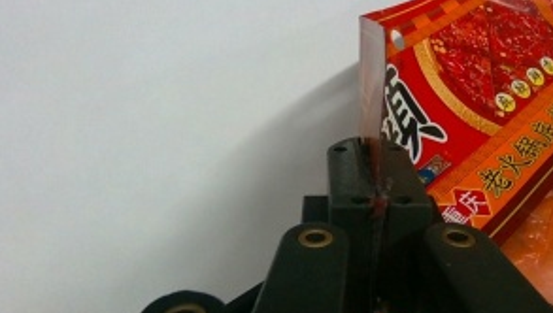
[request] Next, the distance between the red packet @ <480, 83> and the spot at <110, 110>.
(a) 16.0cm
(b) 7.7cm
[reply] (a)
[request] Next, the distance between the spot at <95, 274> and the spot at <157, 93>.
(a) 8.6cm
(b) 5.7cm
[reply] (a)
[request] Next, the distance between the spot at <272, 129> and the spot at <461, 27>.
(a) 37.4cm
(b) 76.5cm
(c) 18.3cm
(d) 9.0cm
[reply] (d)
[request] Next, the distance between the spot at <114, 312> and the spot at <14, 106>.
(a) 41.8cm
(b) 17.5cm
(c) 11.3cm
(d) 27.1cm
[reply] (c)
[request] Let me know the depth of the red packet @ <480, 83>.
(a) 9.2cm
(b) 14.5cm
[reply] (b)
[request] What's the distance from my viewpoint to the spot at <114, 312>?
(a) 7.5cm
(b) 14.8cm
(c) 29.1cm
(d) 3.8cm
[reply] (b)
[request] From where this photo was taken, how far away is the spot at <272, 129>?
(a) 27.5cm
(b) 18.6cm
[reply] (b)
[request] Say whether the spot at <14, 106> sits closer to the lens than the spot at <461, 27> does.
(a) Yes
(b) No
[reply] (b)
